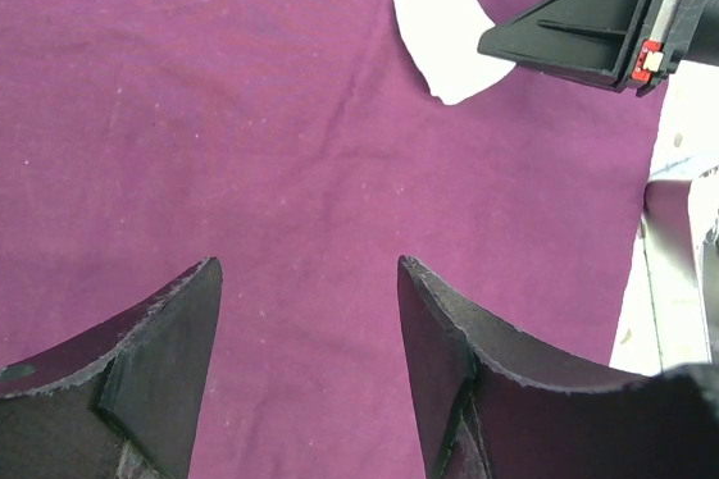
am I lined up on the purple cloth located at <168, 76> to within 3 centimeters no
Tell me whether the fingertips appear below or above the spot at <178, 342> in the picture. above
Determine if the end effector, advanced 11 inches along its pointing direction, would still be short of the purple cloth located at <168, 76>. no
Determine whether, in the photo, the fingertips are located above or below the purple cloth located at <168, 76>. below
